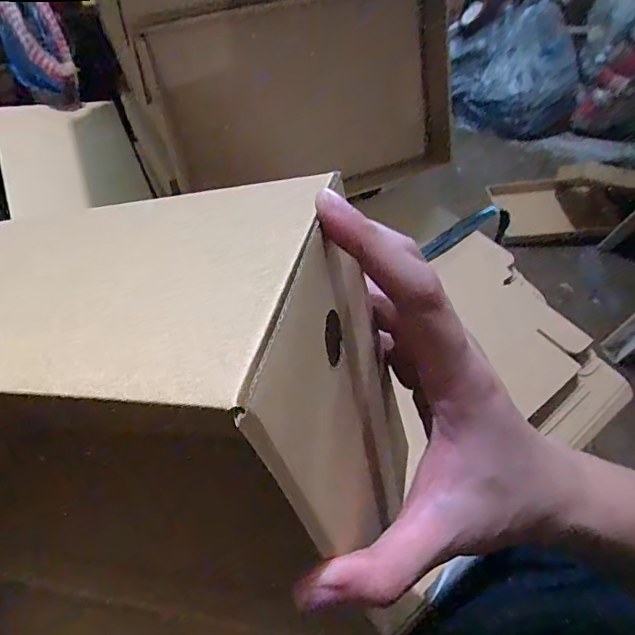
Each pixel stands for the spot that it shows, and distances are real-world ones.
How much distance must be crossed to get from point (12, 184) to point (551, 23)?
1.480m

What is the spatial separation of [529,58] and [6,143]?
4.581ft

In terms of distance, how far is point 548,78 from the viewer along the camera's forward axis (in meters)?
1.461

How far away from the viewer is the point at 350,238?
17.3cm

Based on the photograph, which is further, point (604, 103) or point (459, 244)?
point (604, 103)

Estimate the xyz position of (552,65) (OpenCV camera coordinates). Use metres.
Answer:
(0.692, -0.742, 1.447)

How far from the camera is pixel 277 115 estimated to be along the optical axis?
56.3 centimetres

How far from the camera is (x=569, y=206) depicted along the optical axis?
1.384 m

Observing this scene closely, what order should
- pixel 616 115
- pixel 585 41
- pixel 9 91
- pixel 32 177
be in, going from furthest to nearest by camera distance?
pixel 616 115 > pixel 585 41 > pixel 9 91 > pixel 32 177

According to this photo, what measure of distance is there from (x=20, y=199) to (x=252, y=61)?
45.4cm

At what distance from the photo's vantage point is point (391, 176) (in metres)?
0.643

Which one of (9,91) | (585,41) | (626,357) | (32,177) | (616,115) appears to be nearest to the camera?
(32,177)

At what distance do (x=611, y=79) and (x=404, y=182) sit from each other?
4.077 feet

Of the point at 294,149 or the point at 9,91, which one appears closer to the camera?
the point at 294,149

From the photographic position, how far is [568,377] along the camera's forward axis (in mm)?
502

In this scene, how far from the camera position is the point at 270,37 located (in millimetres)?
523

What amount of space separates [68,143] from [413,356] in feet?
2.802

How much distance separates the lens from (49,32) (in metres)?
0.810

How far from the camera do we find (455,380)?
0.646 ft

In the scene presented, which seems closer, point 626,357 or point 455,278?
point 455,278

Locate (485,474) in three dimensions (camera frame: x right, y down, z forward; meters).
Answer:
(0.068, 0.063, 0.201)

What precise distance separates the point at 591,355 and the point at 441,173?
0.945 feet

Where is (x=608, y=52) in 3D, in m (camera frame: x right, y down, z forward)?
(0.823, -0.750, 1.396)
